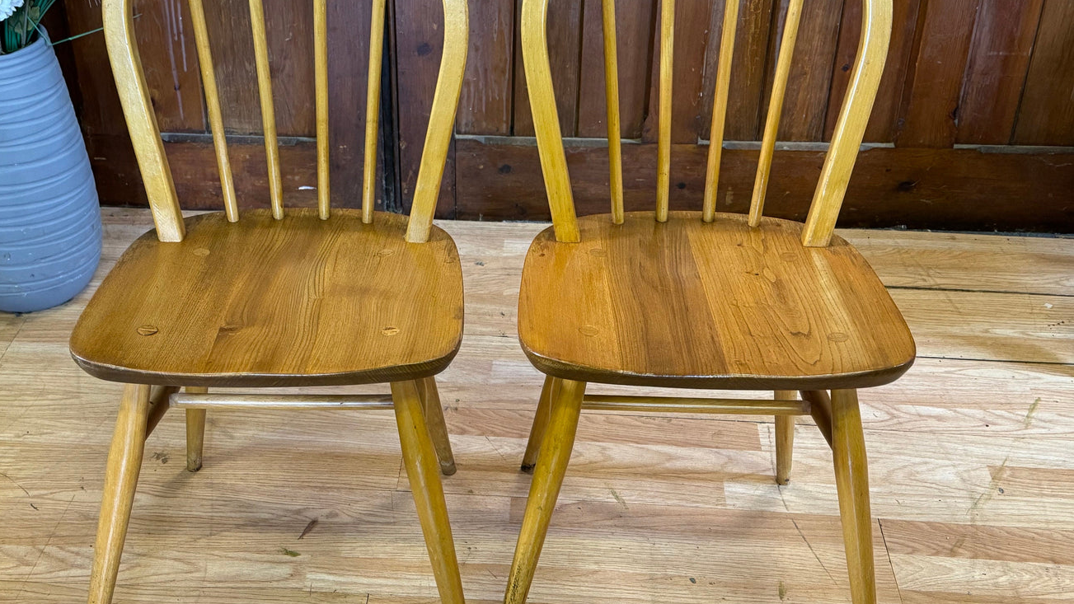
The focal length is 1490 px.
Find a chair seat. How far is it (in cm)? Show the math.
Position in the image: (709, 308)
Edge pixels: (522, 290), (905, 325)
Span in pixels = √((905 - 522)² + (325 - 290)²) = 385 px
True span ≈ 38.9 cm
Depth = focal length · true span / span in pixels = 1490 · 38.9 / 385 = 150.5 cm
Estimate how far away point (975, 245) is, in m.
2.38
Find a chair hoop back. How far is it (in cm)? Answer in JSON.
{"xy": [863, 60], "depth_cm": 156.3}
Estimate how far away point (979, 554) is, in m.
1.73
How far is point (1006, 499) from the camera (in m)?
1.81
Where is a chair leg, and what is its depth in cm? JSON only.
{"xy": [434, 527], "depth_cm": 150.7}
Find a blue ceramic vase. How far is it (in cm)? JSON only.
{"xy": [8, 178], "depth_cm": 205.7}
